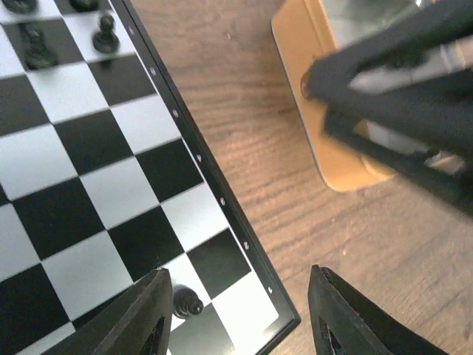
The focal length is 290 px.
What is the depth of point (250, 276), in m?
0.180
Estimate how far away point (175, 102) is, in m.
0.191
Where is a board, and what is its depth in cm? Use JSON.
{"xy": [115, 192], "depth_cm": 15.9}
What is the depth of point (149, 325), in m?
0.074
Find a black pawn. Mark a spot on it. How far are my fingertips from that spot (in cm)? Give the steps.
Where the fingertips would meet: at (241, 285), depth ≈ 9.5 cm
Black pawn: at (106, 42), depth ≈ 17.4 cm
Forward = object depth - fingertip depth = 17.4 - 9.5 = 7.9 cm
Right of the fingertips ≈ -8.2 cm
Down from the fingertips ≈ -11.8 cm
Total distance = sqrt(forward^2 + right^2 + down^2) = sqrt(7.9^2 + (-8.2)^2 + (-11.8)^2) = 16.4 cm
